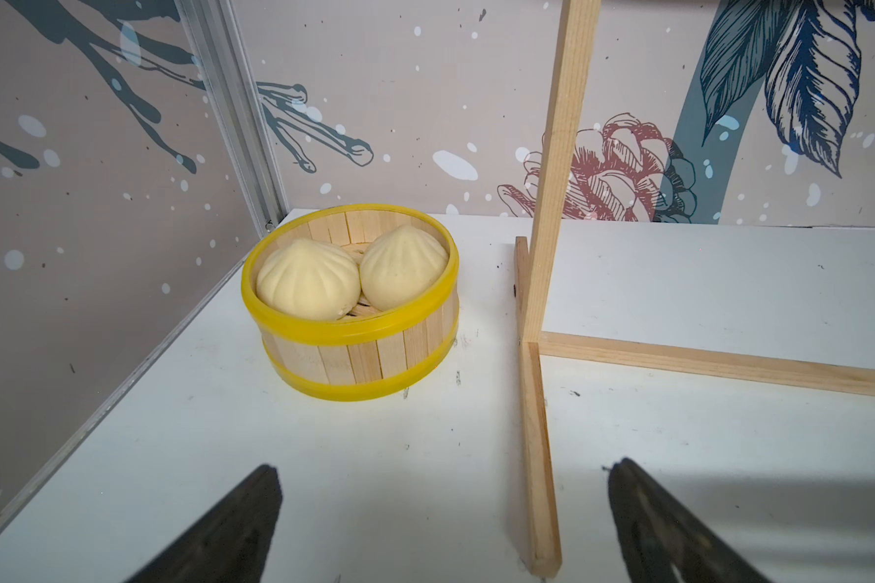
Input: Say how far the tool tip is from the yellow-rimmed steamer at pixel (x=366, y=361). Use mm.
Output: 130 mm
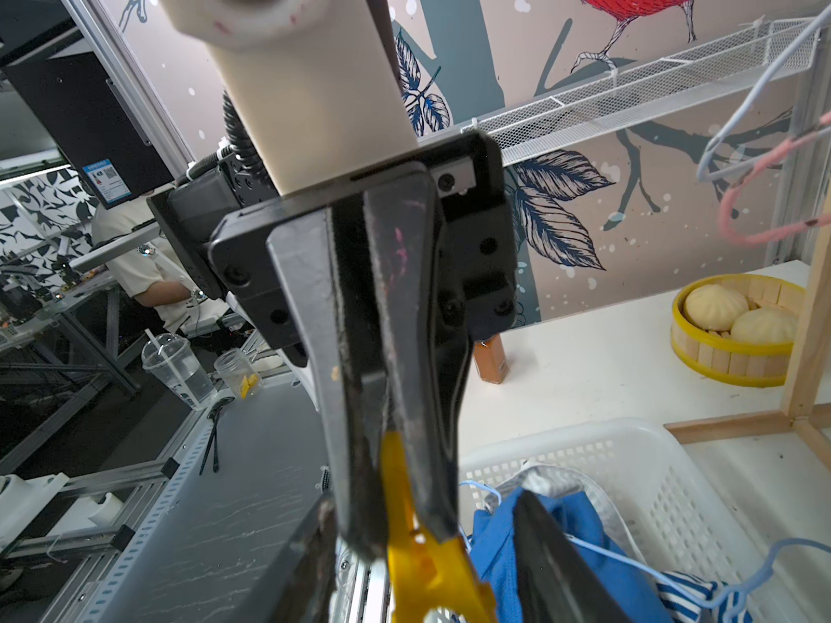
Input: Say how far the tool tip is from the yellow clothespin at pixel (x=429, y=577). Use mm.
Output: 21 mm
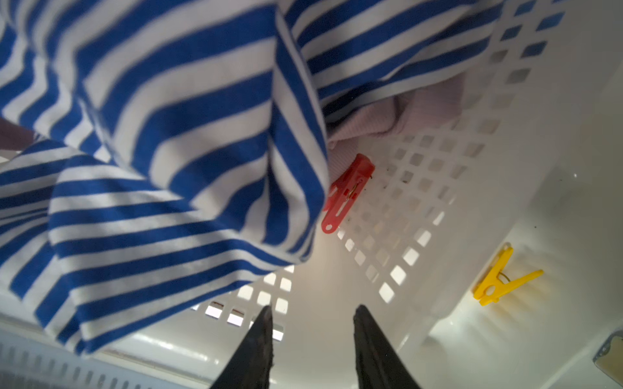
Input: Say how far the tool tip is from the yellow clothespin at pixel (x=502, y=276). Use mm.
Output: 212 mm
